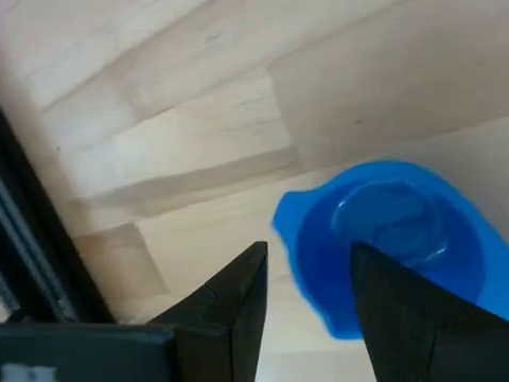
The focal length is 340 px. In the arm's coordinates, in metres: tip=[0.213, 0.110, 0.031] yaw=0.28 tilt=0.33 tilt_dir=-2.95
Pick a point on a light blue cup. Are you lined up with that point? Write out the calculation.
Light blue cup: at (389, 206)
Going straight down, the gripper lands at: (316, 237)
Offset right in the image ≈ 0.024 m
Offset up in the image ≈ 0.008 m
Image right, in the arm's axes = (cos(yaw), sin(yaw)) = (cos(0.28), sin(0.28)) = (0.961, 0.276)
Image up, in the arm's axes = (-sin(yaw), cos(yaw)) = (-0.276, 0.961)
Move = offset right × image right + offset up × image up = 0.024 × (0.961, 0.276) + 0.008 × (-0.276, 0.961) = (0.021, 0.014) m
Goal = tip + move = (0.213, 0.110) + (0.021, 0.014) = (0.234, 0.124) m
Distance to move = √(0.021² + 0.014²) = 0.025 m
Lined up (within 0.02 m)? 0.025 ≥ 0.02, so no
